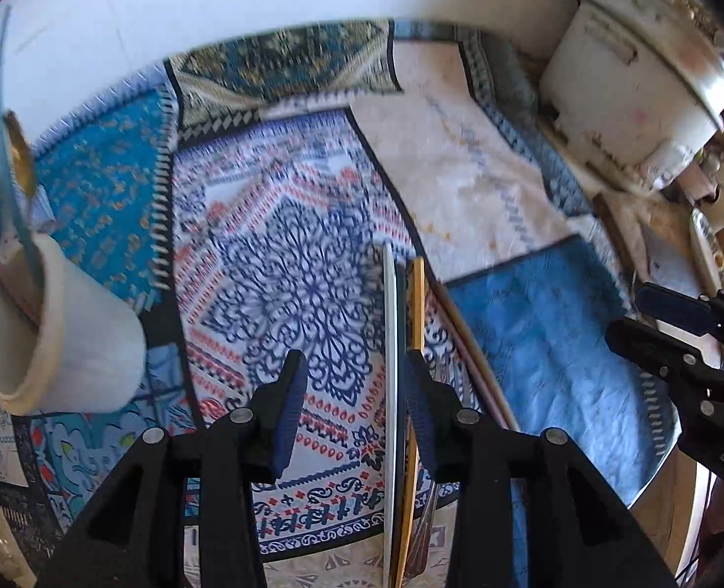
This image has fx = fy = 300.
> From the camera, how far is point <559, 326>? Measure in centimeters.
~20.5 cm
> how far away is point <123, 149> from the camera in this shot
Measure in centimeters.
~21.0 cm
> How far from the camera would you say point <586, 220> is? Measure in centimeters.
~24.4 cm
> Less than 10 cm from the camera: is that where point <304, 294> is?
No
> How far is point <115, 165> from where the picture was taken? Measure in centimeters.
~20.3 cm
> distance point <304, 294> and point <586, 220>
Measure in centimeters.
~28.4 cm
